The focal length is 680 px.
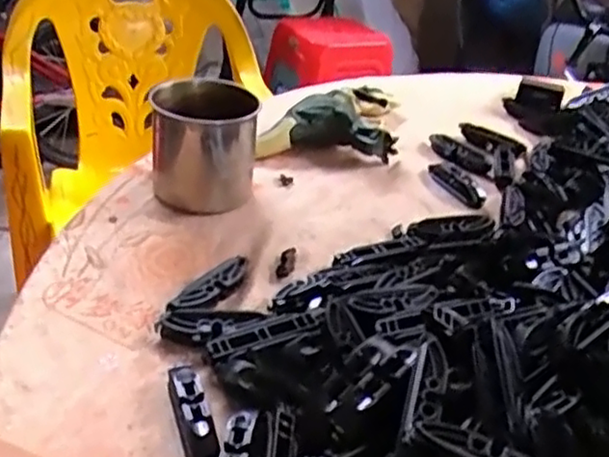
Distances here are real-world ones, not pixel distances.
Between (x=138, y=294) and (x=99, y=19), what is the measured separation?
4.083ft

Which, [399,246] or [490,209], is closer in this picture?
[399,246]

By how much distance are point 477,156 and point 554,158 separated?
79 mm

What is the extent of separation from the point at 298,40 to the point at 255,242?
1.583 m

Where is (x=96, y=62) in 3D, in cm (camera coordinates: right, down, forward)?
(-46.6, -37.3, 150.9)

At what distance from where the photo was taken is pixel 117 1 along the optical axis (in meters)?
1.553

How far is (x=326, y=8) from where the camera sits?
2607mm

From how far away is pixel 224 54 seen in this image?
1622mm

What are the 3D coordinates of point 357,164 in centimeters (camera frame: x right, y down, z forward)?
(5.5, -6.7, 71.3)

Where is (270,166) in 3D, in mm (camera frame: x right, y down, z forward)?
(-35, -63, 684)

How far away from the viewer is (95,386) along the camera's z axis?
16.18 inches

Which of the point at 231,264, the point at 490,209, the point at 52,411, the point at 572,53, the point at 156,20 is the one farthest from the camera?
the point at 572,53

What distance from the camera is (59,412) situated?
1.289ft

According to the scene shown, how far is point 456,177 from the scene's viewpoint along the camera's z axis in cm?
67.3

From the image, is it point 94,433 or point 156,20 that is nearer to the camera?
point 94,433

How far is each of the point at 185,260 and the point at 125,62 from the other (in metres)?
1.157

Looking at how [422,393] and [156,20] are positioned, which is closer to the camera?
[422,393]

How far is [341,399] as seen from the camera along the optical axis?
0.377 meters

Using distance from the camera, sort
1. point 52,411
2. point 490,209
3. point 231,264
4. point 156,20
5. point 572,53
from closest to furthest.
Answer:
point 52,411 → point 231,264 → point 490,209 → point 156,20 → point 572,53

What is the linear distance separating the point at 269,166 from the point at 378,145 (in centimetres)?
11.2

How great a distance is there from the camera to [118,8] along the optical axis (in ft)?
5.174

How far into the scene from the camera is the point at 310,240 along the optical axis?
573mm

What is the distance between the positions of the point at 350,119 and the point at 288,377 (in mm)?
364
